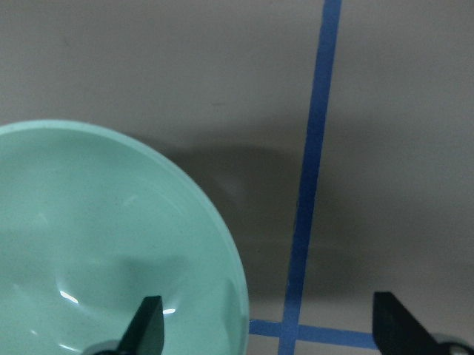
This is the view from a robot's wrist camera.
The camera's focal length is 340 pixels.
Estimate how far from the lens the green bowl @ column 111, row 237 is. about 193 mm
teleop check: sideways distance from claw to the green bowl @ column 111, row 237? left: 84 mm
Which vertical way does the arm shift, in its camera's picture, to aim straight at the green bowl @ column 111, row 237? up
